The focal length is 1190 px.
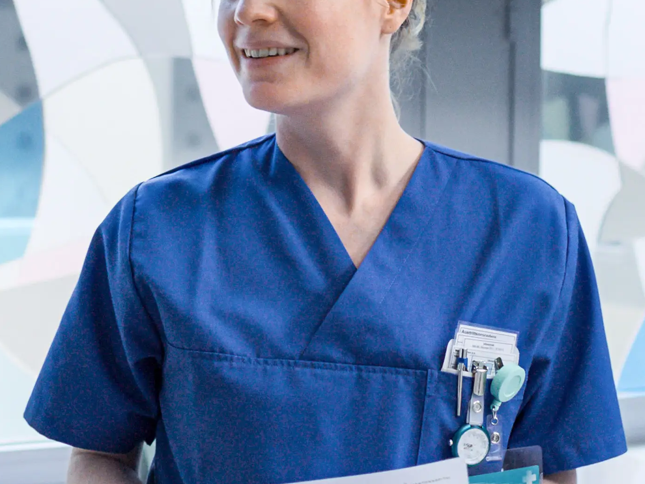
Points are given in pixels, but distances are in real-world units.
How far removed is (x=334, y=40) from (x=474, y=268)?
0.27 m

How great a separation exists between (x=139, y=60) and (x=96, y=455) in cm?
105

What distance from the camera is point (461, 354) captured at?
3.71 ft

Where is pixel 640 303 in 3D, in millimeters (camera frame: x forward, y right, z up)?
(2609, 684, -133)

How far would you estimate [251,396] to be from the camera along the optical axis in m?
1.08

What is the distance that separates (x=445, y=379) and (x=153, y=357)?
278mm

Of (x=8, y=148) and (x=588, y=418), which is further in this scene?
(x=8, y=148)

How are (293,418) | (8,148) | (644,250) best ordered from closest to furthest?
(293,418) → (8,148) → (644,250)

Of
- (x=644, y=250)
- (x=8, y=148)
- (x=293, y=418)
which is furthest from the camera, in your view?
(x=644, y=250)

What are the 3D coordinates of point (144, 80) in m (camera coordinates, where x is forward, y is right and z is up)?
(2.10, -0.32, 0.29)

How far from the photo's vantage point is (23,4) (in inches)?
78.5

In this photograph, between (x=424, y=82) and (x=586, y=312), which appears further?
(x=424, y=82)

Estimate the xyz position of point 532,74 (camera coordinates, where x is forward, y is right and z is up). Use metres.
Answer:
(2.38, 0.42, 0.33)

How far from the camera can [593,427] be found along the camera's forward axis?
47.9 inches

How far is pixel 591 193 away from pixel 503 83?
13.1 inches

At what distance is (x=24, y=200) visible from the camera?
80.0 inches

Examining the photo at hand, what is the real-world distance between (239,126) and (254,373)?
3.80 feet

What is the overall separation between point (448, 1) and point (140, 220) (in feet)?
4.20

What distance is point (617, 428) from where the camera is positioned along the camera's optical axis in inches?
48.5

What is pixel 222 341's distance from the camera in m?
1.09

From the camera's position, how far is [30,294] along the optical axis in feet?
6.75

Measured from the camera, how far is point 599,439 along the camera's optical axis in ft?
3.99

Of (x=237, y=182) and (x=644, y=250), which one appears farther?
(x=644, y=250)
